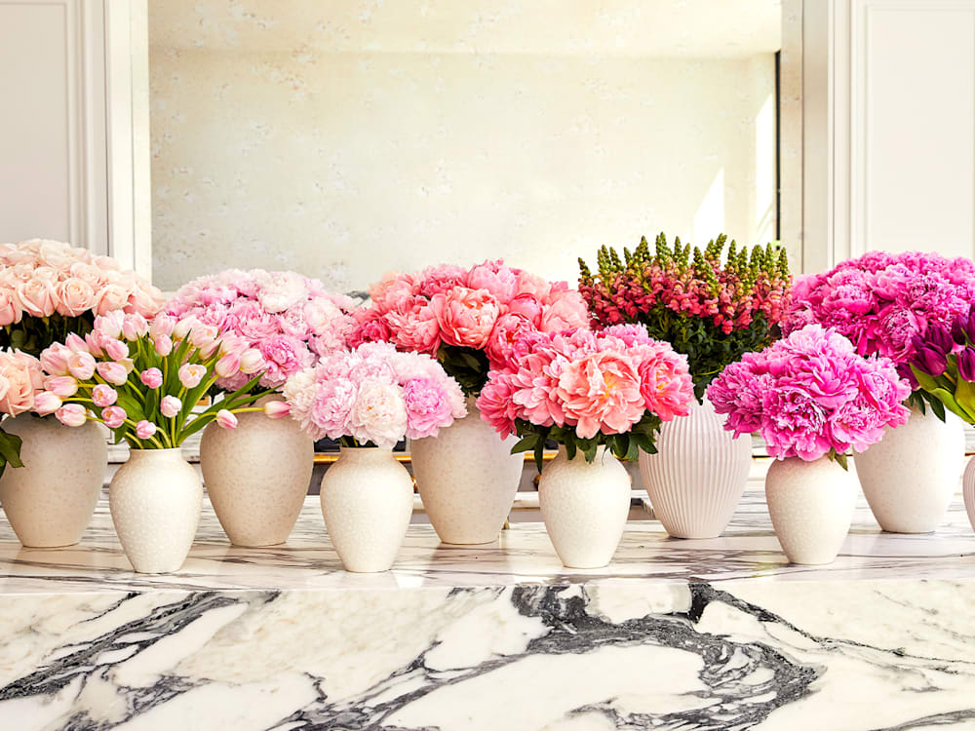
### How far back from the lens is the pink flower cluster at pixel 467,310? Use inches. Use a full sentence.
Seen from the camera, the pink flower cluster at pixel 467,310 lies at a depth of 92.4in.

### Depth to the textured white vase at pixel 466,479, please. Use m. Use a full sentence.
Along the camera's viewing axis, the textured white vase at pixel 466,479 is 2.460m out.

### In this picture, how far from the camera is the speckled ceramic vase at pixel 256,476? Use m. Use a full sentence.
In this image, the depth of the speckled ceramic vase at pixel 256,476 is roughly 2.450m.

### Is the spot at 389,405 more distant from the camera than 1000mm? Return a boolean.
true

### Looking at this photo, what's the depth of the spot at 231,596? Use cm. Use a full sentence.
Seen from the camera, the spot at 231,596 lies at a depth of 213.3cm.

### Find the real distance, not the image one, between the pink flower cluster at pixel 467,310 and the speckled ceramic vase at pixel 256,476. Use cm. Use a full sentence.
As the crow flies, the pink flower cluster at pixel 467,310 to the speckled ceramic vase at pixel 256,476 is 47.4cm.

